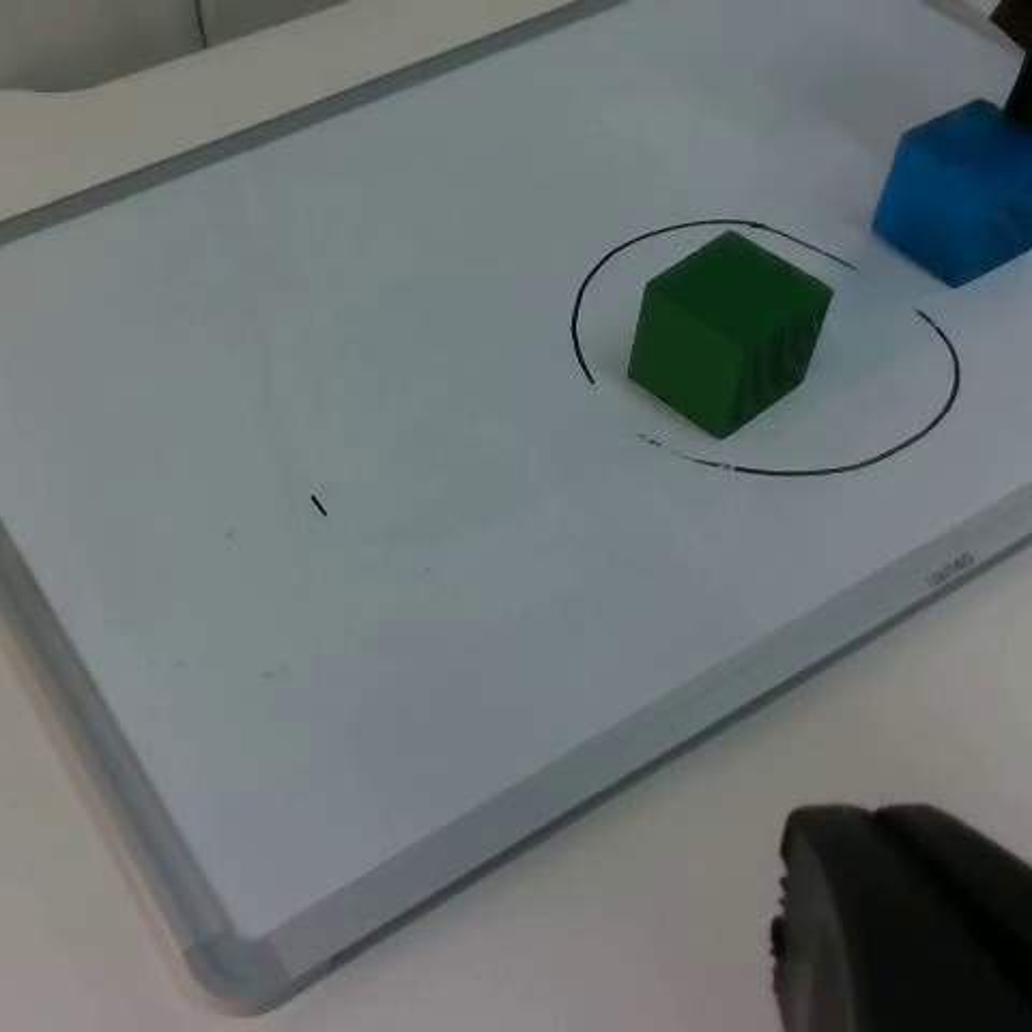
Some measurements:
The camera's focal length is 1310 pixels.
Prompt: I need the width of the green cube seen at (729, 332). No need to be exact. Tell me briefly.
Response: About 3 inches across.

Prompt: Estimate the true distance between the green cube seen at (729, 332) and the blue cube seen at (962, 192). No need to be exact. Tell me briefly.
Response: ~6 inches

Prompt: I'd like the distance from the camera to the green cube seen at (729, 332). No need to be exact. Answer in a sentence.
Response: That's 19 inches.

